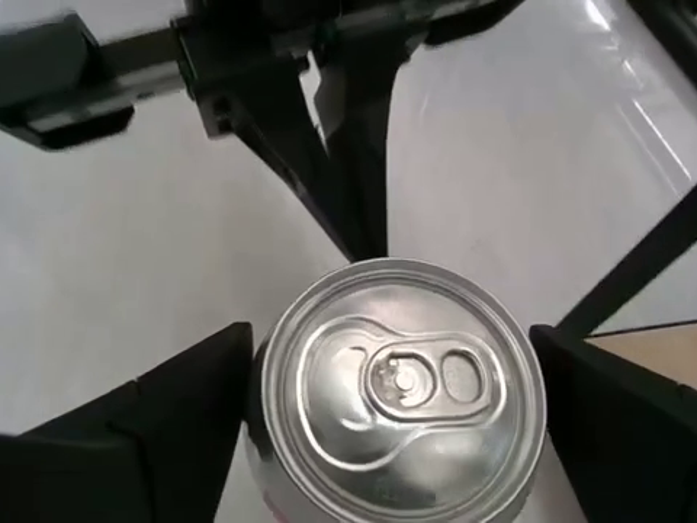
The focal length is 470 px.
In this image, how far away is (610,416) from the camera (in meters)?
0.08

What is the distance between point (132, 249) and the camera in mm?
252

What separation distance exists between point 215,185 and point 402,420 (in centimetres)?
22.5

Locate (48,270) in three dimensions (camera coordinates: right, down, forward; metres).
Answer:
(-0.156, 0.005, 0.243)

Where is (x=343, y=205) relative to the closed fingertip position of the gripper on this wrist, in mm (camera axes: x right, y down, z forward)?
(-12, -37, 41)

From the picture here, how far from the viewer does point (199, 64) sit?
12.9cm

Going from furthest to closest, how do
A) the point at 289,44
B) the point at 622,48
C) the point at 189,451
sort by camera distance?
the point at 622,48 > the point at 289,44 > the point at 189,451

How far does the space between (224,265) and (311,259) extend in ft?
0.15

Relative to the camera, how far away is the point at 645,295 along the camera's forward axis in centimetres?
25.9

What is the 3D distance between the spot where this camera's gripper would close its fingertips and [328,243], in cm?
15.7

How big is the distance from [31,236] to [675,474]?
29.1cm

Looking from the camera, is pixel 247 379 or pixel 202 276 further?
pixel 202 276

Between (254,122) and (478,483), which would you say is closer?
(478,483)

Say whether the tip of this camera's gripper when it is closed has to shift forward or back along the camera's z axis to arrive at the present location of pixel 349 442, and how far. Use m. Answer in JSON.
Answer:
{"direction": "back", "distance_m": 0.026}

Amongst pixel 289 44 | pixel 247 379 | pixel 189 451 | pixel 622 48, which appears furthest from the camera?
pixel 622 48

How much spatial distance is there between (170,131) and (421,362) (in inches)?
10.39

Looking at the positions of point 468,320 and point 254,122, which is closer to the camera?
point 468,320

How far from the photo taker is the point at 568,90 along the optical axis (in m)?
0.35

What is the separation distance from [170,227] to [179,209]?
0.041 feet

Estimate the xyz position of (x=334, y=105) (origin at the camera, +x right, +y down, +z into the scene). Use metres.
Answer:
(-0.004, -0.047, 0.141)

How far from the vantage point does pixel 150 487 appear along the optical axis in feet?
0.20

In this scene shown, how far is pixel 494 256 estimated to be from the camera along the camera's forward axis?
264mm

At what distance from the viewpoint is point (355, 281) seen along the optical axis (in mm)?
99

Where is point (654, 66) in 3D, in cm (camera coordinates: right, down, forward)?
(24.1, -15.4, 36.8)

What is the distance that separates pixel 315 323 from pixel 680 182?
31.2cm

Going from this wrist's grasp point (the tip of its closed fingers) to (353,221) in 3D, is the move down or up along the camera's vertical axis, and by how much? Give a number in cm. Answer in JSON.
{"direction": "up", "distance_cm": 3.2}

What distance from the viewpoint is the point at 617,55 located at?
373 millimetres
